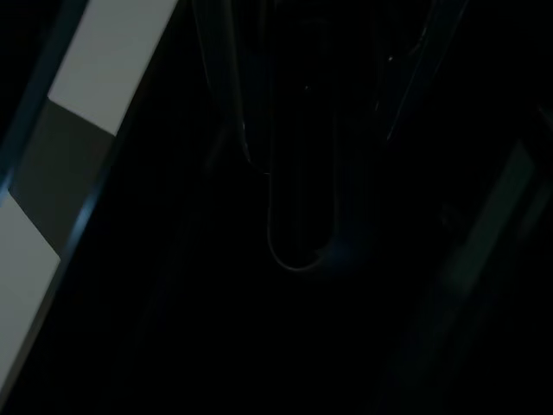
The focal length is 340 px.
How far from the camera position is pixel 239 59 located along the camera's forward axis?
6.3 cm
